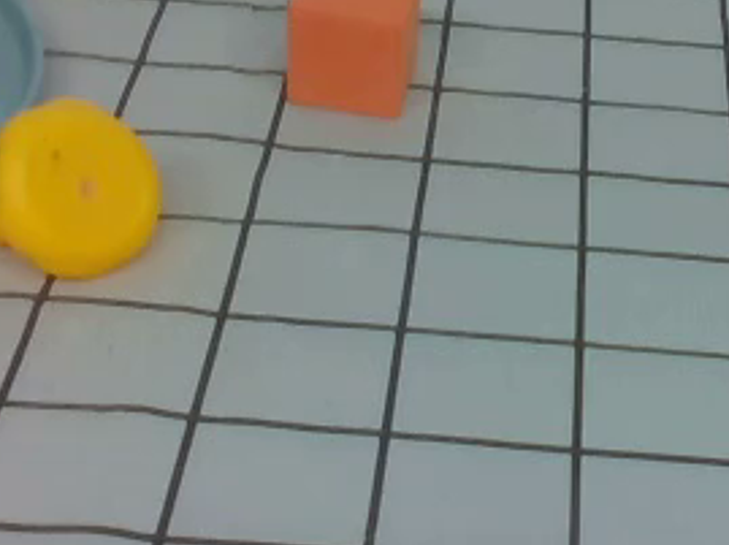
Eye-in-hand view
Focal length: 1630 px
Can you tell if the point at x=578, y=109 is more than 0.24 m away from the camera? yes
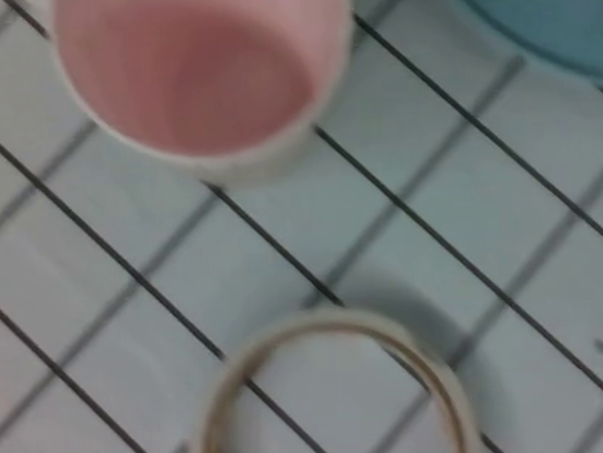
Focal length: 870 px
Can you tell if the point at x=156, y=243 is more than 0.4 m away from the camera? no
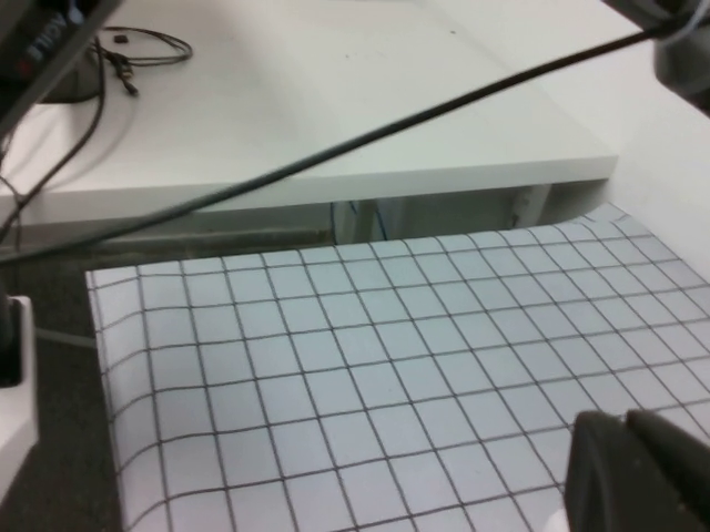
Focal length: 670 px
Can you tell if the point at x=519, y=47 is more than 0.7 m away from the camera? yes
